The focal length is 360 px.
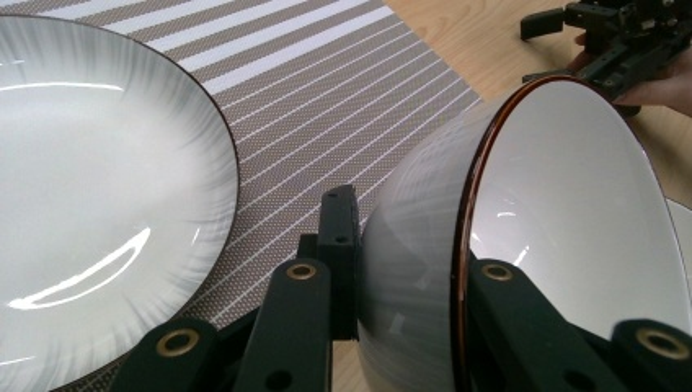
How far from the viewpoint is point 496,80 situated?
34.2 cm

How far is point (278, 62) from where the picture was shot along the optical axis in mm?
261

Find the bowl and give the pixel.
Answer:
(572,221)

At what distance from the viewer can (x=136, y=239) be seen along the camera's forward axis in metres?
0.177

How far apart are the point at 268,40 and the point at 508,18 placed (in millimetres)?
290

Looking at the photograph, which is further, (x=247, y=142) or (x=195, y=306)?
(x=247, y=142)

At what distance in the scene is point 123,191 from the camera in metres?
0.185

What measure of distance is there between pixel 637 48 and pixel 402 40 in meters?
0.197

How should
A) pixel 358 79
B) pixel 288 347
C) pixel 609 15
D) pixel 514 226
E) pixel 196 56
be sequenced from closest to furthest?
pixel 288 347, pixel 514 226, pixel 196 56, pixel 358 79, pixel 609 15

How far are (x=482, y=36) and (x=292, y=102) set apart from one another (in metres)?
0.237

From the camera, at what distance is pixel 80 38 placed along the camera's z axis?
189 millimetres

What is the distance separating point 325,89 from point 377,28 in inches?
3.79

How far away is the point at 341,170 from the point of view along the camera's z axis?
239 mm

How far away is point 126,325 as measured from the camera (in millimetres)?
152

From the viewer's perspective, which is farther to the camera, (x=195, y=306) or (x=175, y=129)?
(x=175, y=129)

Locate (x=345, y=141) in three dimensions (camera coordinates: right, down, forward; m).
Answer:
(-0.001, -0.039, 0.251)

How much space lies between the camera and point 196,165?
0.196 m

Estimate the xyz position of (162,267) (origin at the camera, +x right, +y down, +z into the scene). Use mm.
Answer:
(-90, 35, 172)
